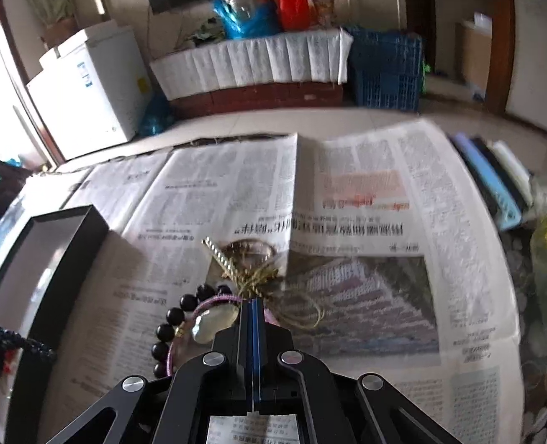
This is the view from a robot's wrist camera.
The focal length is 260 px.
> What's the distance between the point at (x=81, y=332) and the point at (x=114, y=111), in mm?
1685 mm
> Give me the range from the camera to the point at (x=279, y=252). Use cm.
21.0 cm
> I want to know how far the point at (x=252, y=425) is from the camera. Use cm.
11.9 cm
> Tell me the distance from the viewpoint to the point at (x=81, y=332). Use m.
0.172 m
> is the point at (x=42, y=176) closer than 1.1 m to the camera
Yes
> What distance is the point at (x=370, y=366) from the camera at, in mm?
138 mm
